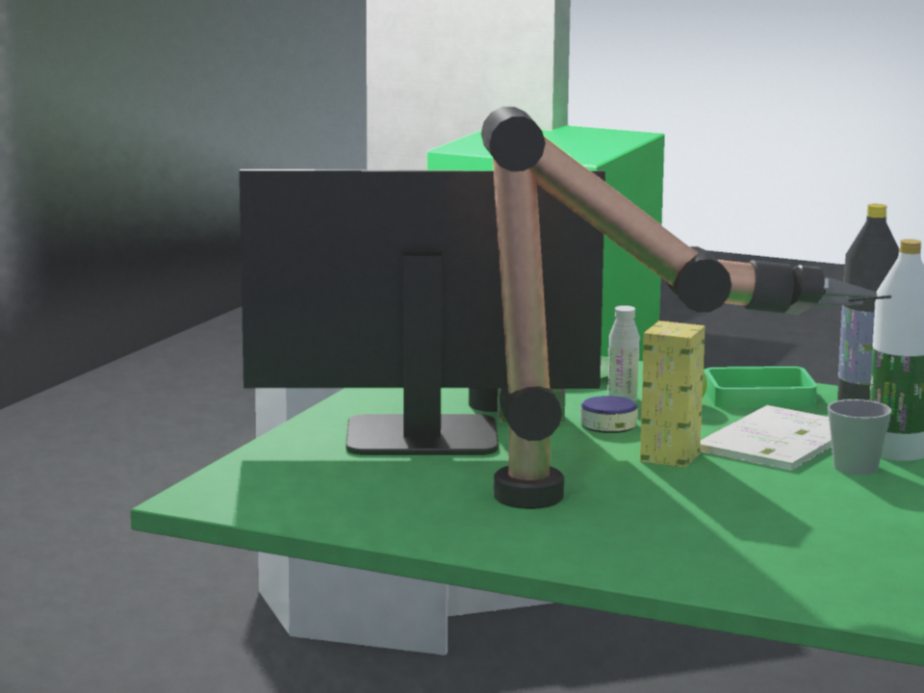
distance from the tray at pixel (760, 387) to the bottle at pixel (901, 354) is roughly 1.3 feet
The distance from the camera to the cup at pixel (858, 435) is 10.2 feet.
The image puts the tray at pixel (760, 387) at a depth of 11.6 feet.
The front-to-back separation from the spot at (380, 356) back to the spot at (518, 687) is 4.0 feet.
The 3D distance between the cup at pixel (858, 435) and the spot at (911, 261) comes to 0.9 feet.
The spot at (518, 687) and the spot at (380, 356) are 4.6 feet apart.
